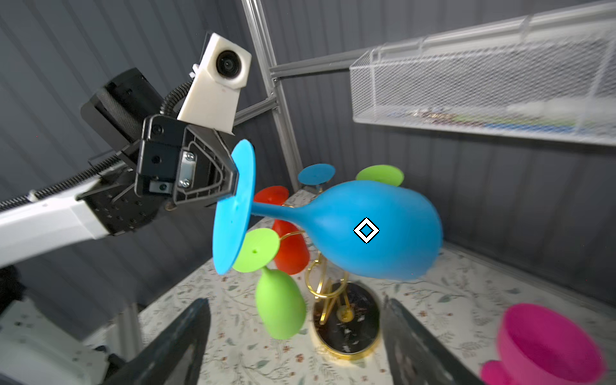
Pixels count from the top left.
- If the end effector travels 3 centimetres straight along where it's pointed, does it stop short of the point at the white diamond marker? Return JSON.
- {"result": true}
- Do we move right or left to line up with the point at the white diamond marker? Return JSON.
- {"result": "right"}
